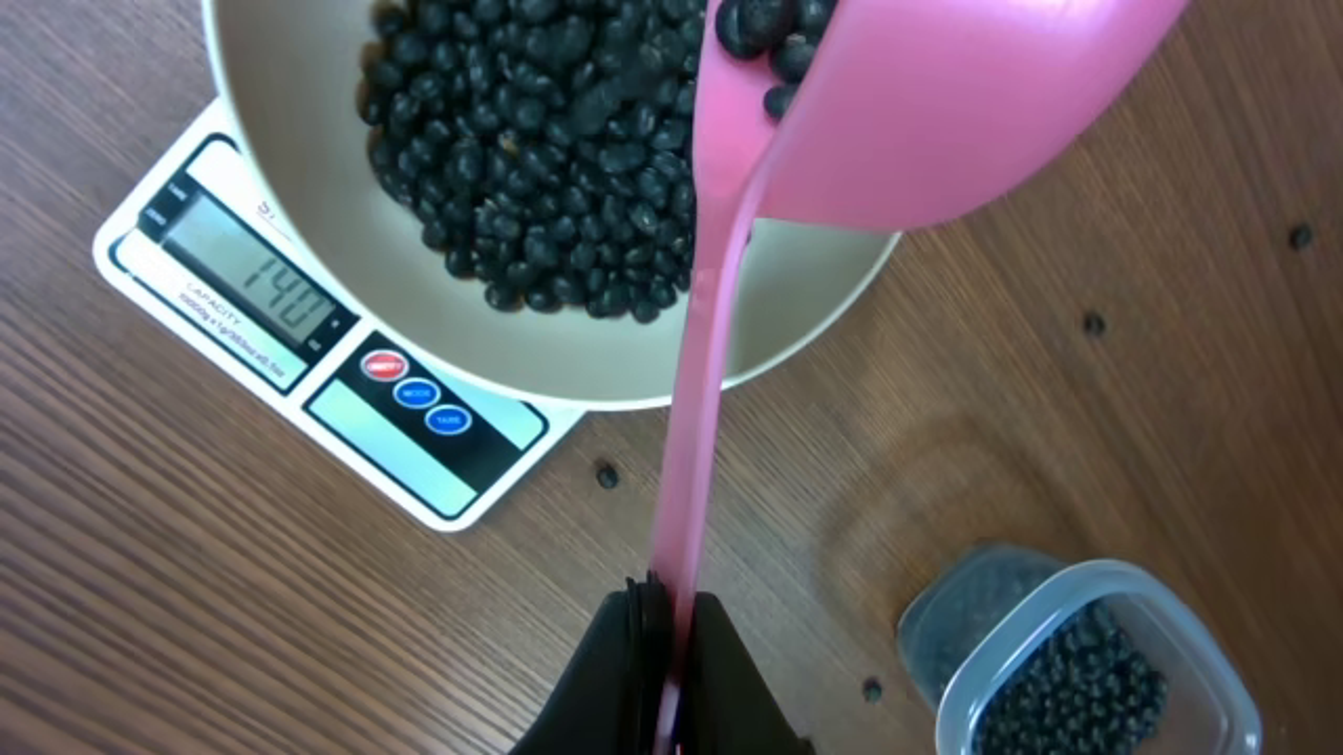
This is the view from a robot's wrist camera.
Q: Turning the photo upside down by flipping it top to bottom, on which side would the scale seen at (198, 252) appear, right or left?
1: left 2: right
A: 1
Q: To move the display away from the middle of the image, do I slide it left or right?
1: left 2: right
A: 1
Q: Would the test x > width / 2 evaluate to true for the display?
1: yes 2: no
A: 2
